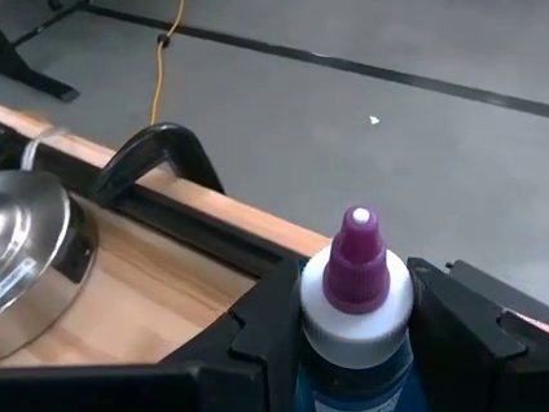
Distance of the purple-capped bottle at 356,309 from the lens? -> 90 millimeters
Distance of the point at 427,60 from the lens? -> 1702 millimeters
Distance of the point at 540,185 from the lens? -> 1212 millimeters
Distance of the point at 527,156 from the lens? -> 1291 millimeters
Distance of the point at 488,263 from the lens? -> 1099 millimeters
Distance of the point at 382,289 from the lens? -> 88 millimeters
